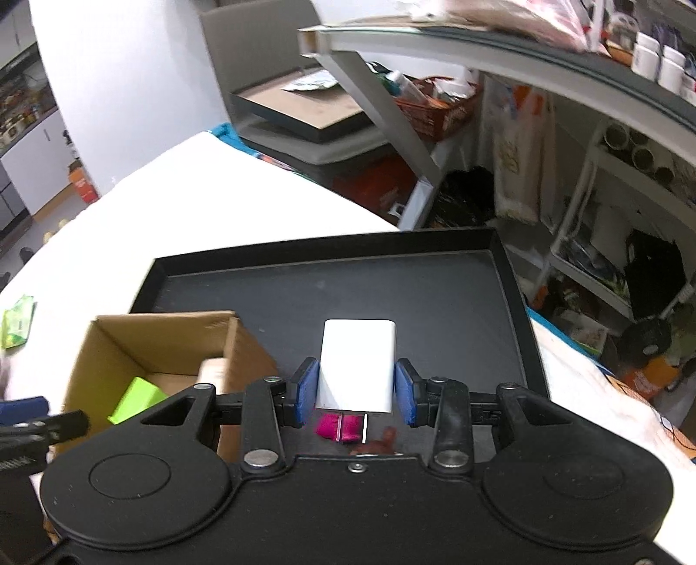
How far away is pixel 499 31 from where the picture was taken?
0.787ft

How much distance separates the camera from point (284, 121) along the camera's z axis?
620 millimetres

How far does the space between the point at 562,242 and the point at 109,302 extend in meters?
0.803

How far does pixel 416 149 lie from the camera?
60.0 centimetres

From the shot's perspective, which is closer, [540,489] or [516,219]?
[540,489]

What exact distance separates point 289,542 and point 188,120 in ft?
6.100

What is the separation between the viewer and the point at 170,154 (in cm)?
66.1

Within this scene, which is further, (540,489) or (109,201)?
(109,201)

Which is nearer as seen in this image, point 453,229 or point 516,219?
point 453,229

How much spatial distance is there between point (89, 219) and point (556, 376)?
2.885 ft

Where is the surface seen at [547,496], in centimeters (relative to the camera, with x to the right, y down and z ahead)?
(3.3, 3.6, 4.0)

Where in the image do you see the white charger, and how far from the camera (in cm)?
(358,365), 12.8 cm

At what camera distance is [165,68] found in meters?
1.140

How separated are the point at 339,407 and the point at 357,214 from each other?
32.2 cm

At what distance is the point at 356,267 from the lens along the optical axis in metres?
0.353

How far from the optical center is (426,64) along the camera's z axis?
27.01 inches

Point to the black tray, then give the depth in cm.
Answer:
(518, 300), 27.8 cm

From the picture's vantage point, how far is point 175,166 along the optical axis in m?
0.607

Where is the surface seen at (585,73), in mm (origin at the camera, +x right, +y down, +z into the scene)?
(171, -160, 158)
